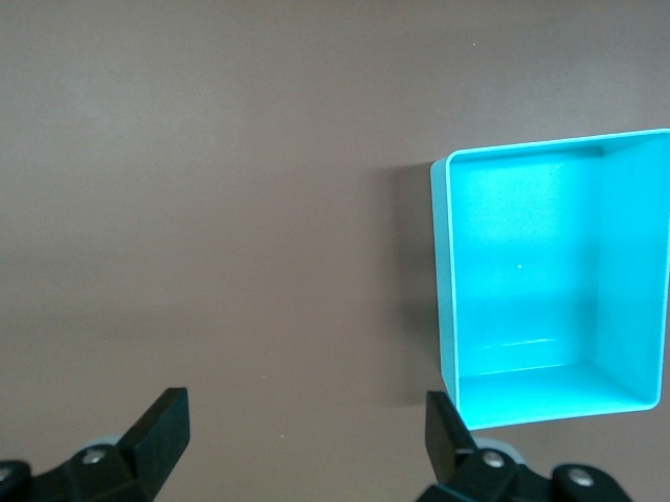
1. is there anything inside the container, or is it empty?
the container looks empty.
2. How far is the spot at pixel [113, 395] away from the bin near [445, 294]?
About 0.468 meters.
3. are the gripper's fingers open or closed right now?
the gripper is open, with its two fingers spread apart.
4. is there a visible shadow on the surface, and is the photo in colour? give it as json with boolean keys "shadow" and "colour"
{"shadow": true, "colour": true}
